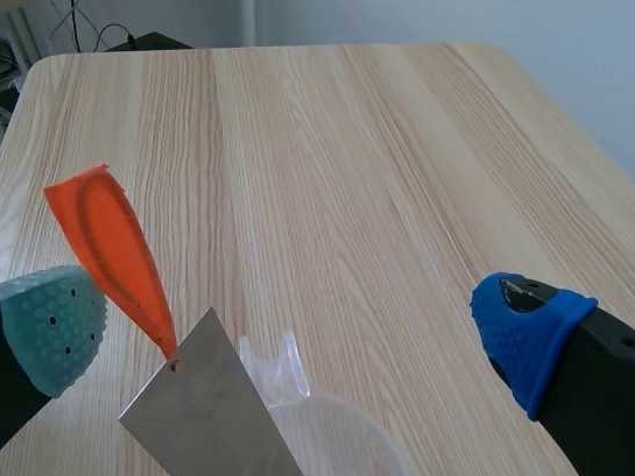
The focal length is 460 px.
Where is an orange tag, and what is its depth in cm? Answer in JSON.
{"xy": [110, 249], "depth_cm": 9.8}
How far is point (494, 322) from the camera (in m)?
0.105
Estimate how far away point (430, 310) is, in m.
0.332
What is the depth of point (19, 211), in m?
0.372
